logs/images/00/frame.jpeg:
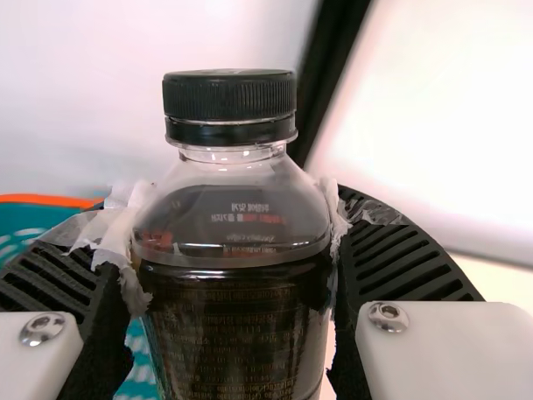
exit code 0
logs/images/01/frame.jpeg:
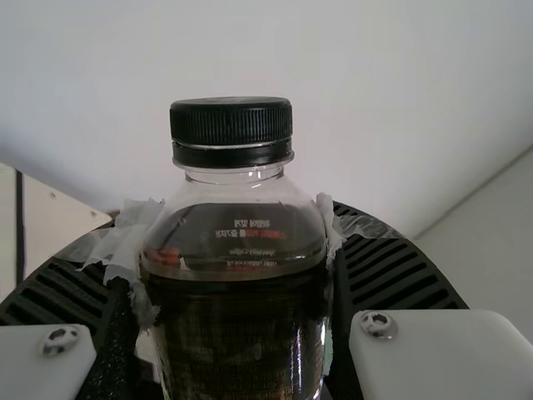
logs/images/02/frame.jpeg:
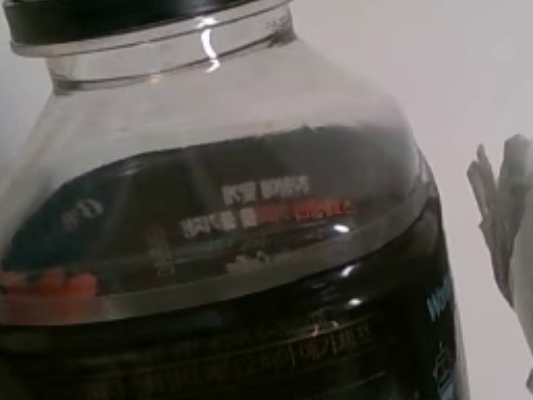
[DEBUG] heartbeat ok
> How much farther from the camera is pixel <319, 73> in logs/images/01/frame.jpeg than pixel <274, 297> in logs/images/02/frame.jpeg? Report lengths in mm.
507
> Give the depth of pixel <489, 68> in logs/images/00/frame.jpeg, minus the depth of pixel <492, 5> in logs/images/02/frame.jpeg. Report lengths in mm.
-223
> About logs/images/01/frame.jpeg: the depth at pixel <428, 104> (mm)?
732
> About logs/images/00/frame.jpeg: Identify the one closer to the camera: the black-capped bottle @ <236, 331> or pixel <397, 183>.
black-capped bottle @ <236, 331>
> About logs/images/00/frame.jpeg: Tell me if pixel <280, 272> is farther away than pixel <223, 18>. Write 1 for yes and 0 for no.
0
